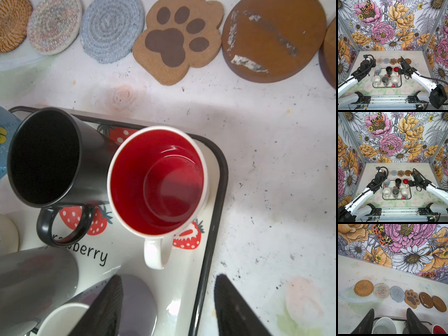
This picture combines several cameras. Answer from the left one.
Question: L/R offset to the lavender cup at [137, 302] from the tips? Tell me briefly.
Answer: To be in line with the lavender cup at [137, 302], the fingertips should slide 0.029m left.

Question: Distance from the jaw tips to the lavender cup at [137, 302] along the approach axis? Tell me briefly.
Answer: Along the tool axis, the lavender cup at [137, 302] sits beyond the tool tip by 0.053m.

